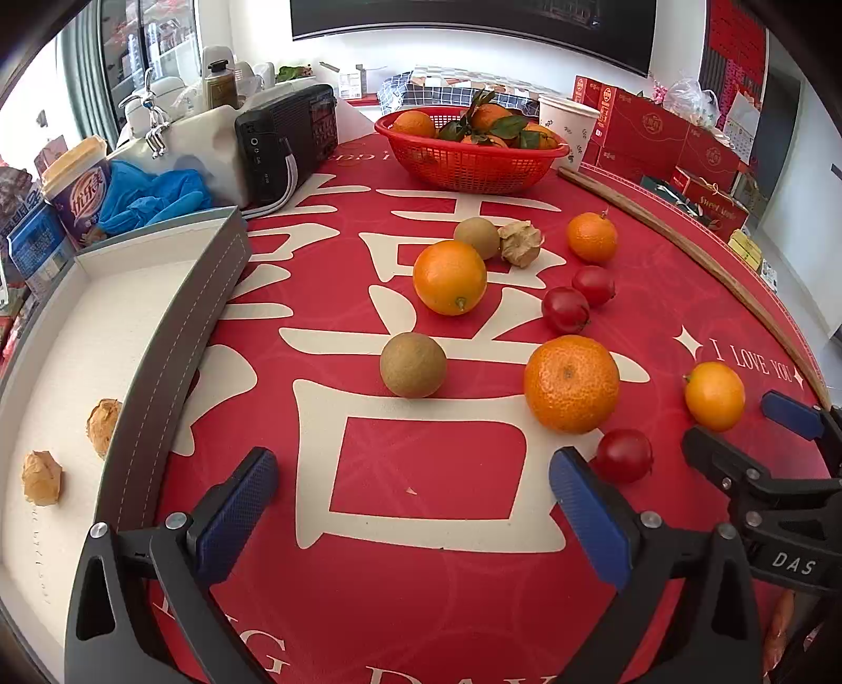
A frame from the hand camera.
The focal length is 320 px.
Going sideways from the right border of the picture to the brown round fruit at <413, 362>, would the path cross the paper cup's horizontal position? yes
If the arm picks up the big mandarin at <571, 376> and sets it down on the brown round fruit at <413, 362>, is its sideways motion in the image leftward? yes
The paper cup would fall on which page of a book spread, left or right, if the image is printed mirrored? left
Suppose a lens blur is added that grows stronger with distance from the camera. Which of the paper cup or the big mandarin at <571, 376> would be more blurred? the paper cup
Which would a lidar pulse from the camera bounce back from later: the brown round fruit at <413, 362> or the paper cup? the paper cup
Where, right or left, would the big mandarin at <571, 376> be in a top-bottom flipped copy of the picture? right
